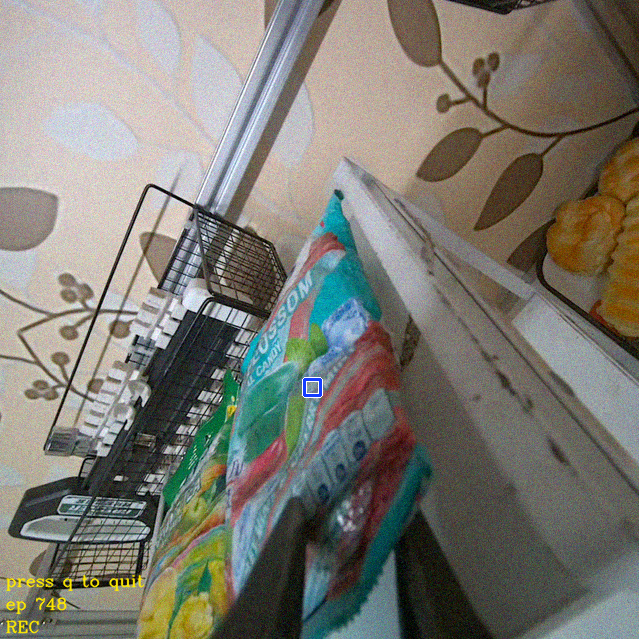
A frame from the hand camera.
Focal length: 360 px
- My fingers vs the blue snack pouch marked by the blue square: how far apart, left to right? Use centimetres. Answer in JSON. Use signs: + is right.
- {"right_cm": -1.1}
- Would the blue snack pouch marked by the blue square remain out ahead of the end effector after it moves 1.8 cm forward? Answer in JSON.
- {"estimate": true}
